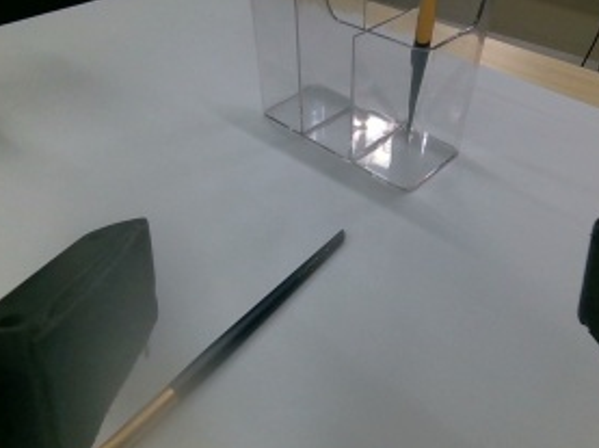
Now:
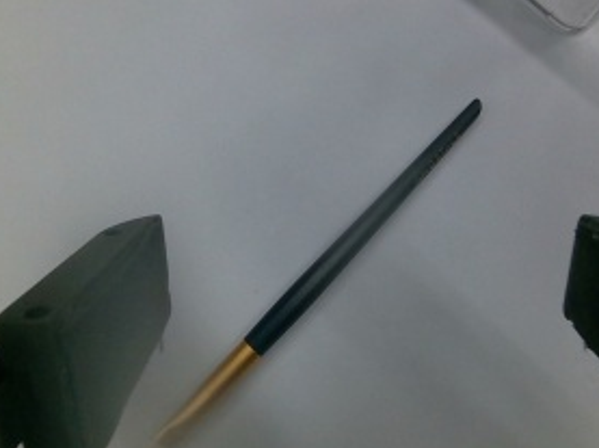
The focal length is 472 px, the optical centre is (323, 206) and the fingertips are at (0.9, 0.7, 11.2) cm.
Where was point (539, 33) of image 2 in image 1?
[385, 194]
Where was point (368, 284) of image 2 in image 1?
[270, 344]
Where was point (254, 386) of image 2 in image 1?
[174, 423]
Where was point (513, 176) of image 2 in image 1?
[371, 273]
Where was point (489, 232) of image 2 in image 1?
[357, 308]
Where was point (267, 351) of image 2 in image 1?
[186, 394]
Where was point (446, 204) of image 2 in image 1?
[325, 292]
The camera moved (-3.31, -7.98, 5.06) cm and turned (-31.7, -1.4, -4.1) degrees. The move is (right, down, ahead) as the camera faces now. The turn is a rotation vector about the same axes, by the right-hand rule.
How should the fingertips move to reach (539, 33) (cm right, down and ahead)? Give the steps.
In image 1: (385, 194)
Lens distortion: small
Corrected for the turn = (385, 194) rotated by (31.7, 1.4, 4.1) degrees = (422, -96)
Parallax in y = -96 - 33 = -129 px
Pixels from centre = -96 - 206 = -302 px
Depth = (focal length · move down - pixels from centre · move ahead) / parallax = (472 · (-7.98) - (-302) · 5.06) / (-129) = (-3766.56 - (-1528.12)) / (-129) = -2238.44 / (-129) = 17.4 cm
Right of the camera = (x - centre x) · depth / focal length = (539 - 323) · 17.4 / 472 = 8.0 cm
Down from the camera = (y - centre y) · depth / focal length = (33 - 206) · 17.4 / 472 = -6.4 cm
Offset = (right, down, depth) - fingertips = (8.0, -6.4, 17.4) - (0.9, 0.7, 11.2) = (7.1, -7.1, 6.2) cm
Between the fingers? no
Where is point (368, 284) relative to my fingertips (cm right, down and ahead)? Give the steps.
In image 1: (270, 344)
Lens distortion: small
Corrected for the turn = (270, 344) rotated by (31.7, 1.4, 4.1) degrees = (282, 72)
Parallax in y = 72 - 284 = -212 px
Pixels from centre = 72 - 206 = -134 px
Depth = (focal length · move down - pixels from centre · move ahead) / parallax = (472 · (-7.98) - (-134) · 5.06) / (-212) = (-3766.56 - (-678.04)) / (-212) = -3088.52 / (-212) = 14.6 cm
Right of the camera = (x - centre x) · depth / focal length = (368 - 323) · 14.6 / 472 = 1.4 cm
Down from the camera = (y - centre y) · depth / focal length = (284 - 206) · 14.6 / 472 = 2.4 cm
Offset = (right, down, depth) - fingertips = (1.4, 2.4, 14.6) - (0.9, 0.7, 11.2) = (0.5, 1.7, 3.4) cm
Between the fingers? no
